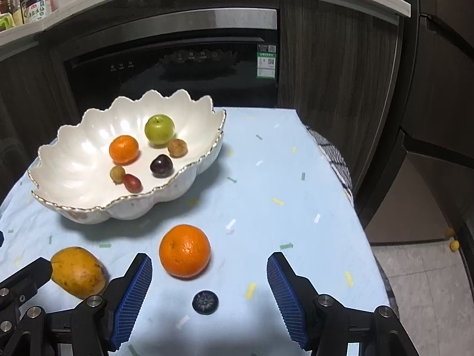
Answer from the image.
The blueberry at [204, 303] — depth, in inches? About 6.5 inches
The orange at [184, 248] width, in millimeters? About 44 millimeters
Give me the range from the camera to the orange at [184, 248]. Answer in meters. About 0.177 meters
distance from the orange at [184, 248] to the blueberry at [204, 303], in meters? About 0.049 meters
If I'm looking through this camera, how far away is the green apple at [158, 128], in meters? About 0.314 meters
